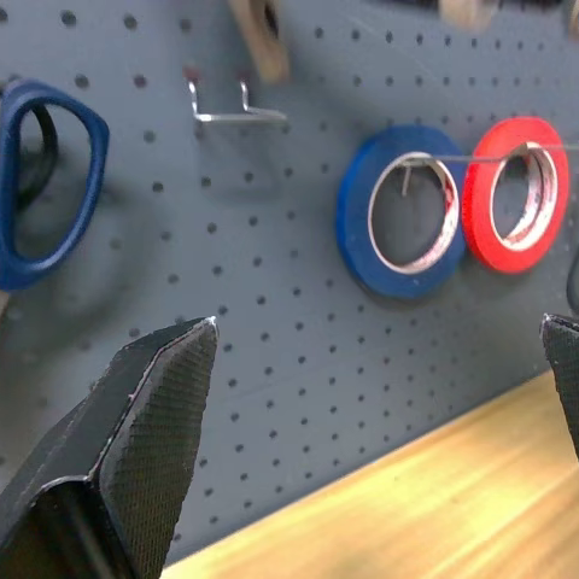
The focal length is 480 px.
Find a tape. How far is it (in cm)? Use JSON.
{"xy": [382, 153], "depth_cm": 29.0}
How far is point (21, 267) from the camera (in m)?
0.188
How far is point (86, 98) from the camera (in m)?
0.212
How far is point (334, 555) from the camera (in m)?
0.306
